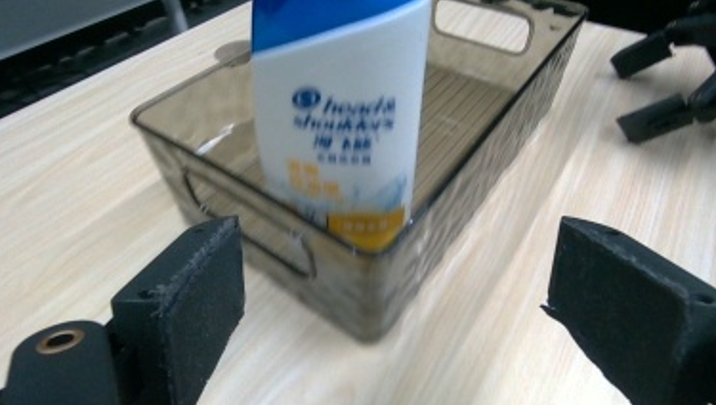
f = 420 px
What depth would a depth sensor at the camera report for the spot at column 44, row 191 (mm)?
280 mm
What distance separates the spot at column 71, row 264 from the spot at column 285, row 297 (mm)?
129 mm
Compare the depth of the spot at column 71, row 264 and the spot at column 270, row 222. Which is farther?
the spot at column 71, row 264
